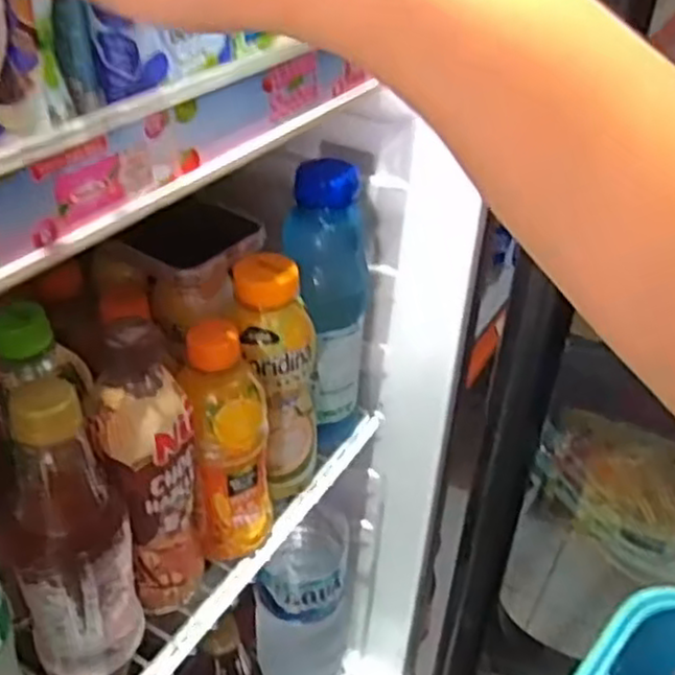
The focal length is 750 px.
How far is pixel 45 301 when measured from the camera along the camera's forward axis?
0.47 m

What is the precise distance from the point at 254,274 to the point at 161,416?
0.11 m

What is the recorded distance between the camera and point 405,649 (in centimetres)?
77.4

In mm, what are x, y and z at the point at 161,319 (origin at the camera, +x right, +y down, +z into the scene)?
(-115, -12, 485)

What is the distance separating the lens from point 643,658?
0.69 meters

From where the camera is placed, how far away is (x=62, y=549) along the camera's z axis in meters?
0.35

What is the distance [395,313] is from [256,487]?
174 mm

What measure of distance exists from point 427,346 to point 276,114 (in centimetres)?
27.1

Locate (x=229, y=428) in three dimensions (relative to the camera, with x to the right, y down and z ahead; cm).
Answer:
(-6.2, 5.2, 42.5)

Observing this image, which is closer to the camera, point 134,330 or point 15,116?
point 15,116

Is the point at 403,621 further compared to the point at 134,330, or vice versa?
the point at 403,621

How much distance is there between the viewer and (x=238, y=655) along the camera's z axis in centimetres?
65.0

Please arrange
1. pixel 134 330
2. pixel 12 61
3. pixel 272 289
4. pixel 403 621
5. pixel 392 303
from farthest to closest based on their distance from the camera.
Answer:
1. pixel 403 621
2. pixel 392 303
3. pixel 272 289
4. pixel 134 330
5. pixel 12 61

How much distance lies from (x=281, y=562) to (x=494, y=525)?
189mm

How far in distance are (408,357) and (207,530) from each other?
0.673 ft

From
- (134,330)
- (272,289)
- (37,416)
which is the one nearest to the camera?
(37,416)

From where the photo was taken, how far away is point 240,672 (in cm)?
65.3

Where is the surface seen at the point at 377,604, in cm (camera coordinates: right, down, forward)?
(4.0, 27.2, 76.4)

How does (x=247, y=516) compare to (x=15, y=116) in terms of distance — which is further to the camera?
(x=247, y=516)

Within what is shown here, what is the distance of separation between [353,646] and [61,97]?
27.66 inches

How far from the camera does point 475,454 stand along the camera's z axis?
59.9 cm

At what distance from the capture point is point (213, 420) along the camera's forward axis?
427mm

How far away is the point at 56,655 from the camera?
1.267 feet
